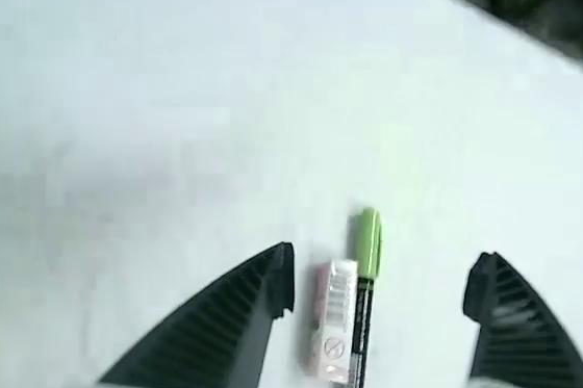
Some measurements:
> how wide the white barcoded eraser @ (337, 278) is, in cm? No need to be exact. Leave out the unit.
2
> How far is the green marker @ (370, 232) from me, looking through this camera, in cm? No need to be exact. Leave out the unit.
27
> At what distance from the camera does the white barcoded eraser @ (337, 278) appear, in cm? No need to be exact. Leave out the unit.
25
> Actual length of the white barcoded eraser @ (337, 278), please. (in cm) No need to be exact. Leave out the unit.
6
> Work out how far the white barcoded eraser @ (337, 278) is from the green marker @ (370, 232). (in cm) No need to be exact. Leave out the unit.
4
